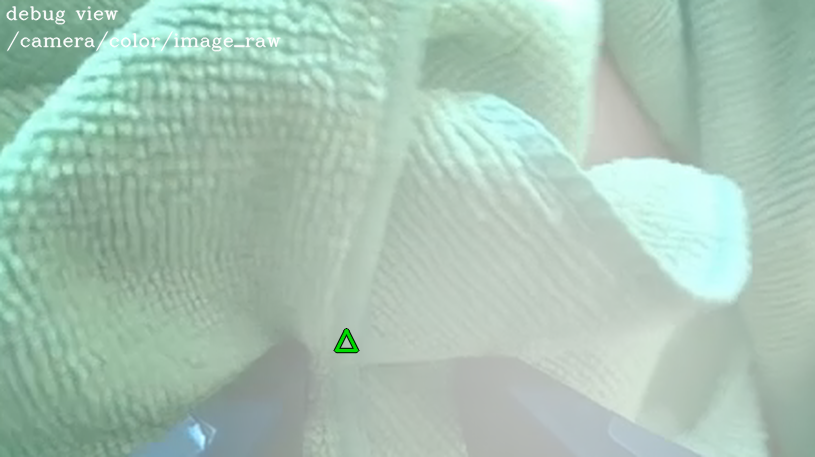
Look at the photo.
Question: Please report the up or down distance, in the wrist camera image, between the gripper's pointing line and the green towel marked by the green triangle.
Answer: up: 1.3 cm

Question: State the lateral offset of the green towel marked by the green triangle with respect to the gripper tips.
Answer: left: 0.9 cm

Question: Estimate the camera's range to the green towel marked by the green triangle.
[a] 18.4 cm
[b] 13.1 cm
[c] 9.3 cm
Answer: [c]

